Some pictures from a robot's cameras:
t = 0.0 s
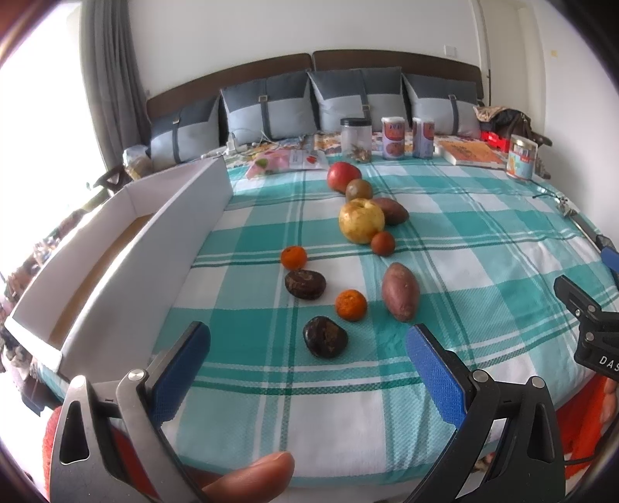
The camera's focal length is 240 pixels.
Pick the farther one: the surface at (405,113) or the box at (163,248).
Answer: surface at (405,113)
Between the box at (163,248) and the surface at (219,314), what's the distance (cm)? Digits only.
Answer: 11.4
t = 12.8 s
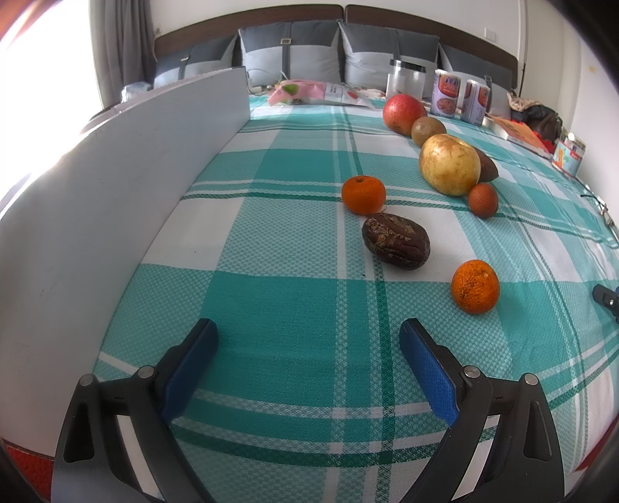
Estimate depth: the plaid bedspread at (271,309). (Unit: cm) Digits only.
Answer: 12.4
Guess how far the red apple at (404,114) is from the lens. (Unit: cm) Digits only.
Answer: 26.9
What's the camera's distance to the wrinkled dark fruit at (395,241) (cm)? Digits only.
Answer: 12.6
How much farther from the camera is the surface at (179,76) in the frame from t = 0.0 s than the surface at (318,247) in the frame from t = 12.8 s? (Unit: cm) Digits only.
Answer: 107.9
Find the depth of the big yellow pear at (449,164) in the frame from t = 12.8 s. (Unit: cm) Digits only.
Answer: 16.8
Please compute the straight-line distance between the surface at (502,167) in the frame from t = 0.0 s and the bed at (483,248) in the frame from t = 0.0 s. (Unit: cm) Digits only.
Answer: 48.7
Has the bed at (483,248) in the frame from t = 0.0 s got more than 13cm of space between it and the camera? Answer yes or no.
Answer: Yes.
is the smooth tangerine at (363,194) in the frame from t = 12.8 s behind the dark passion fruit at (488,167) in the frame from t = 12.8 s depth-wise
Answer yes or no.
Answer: No.
